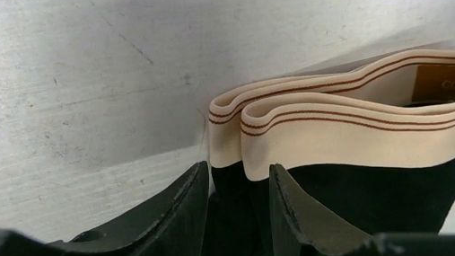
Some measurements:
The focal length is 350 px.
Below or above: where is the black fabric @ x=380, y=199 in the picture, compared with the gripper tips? below
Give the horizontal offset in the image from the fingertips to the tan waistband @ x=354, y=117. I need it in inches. 2.0 inches to the right
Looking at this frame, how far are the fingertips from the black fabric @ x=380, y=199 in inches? about 4.4 inches
